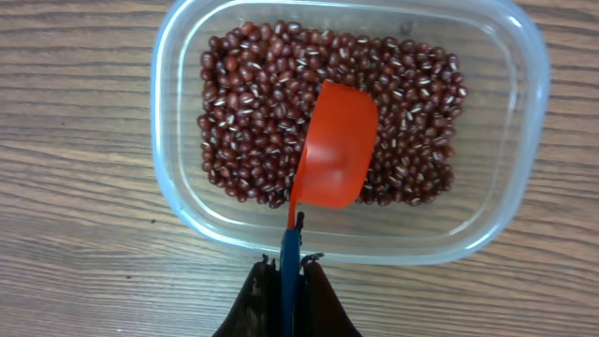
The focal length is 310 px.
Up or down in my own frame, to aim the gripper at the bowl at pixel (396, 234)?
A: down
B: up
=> A
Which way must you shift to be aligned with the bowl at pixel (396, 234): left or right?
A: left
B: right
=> B
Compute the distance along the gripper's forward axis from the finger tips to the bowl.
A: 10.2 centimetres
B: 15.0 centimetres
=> A
